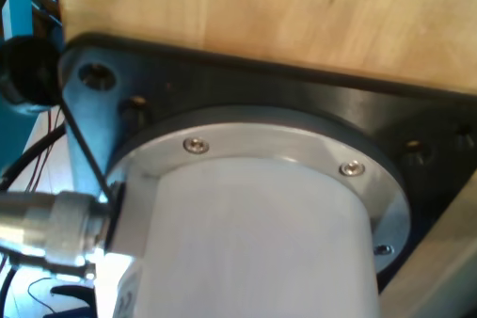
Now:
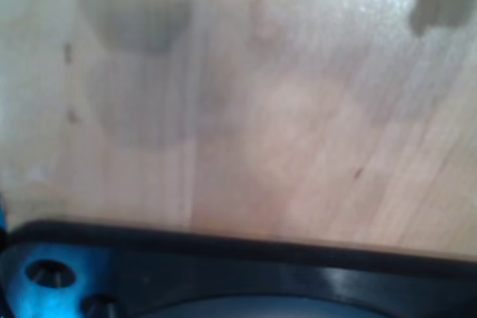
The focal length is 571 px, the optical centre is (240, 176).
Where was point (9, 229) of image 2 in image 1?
[67, 39]
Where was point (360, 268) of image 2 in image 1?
[331, 84]
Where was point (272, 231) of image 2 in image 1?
[266, 52]
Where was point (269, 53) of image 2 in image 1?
out of view
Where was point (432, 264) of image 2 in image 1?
[387, 86]
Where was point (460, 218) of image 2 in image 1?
[408, 45]
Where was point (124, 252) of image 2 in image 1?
[153, 60]
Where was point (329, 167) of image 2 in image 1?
out of view
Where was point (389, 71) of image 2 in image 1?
out of view
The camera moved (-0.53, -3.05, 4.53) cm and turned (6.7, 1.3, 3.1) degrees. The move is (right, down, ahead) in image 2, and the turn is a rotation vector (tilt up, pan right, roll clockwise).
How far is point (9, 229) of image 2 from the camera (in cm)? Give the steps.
Match in image 1: (67, 39)
Lens distortion: small
Corrected for the turn = (67, 39) rotated by (-6.7, -1.3, -3.1) degrees = (51, 117)
Disparity in y = 117 - 229 = -112 px
Pixels from centre = 117 - 176 = -59 px
Depth = (focal length · move down - pixels from centre · move ahead) / disparity = (571 · (-3.05) - (-59) · 4.53) / (-112) = (-1741.55 - (-267.27)) / (-112) = -1474.28 / (-112) = 13.2 cm
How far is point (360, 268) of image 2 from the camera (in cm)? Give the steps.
Match in image 1: (331, 84)
Lens distortion: small
Corrected for the turn = (331, 84) rotated by (-6.7, -1.3, -3.1) degrees = (313, 147)
Disparity in y = 147 - 268 = -121 px
Pixels from centre = 147 - 176 = -29 px
Depth = (focal length · move down - pixels from centre · move ahead) / disparity = (571 · (-3.05) - (-29) · 4.53) / (-121) = (-1741.55 - (-131.37)) / (-121) = -1610.18 / (-121) = 13.3 cm
